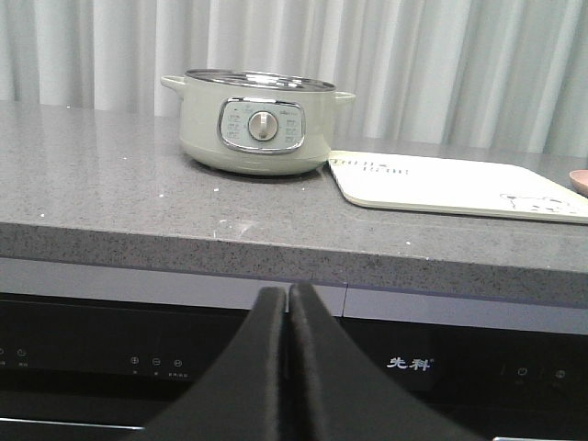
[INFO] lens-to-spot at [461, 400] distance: 0.545 m
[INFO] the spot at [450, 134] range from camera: 1.093 m
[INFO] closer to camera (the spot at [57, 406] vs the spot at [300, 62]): the spot at [57, 406]
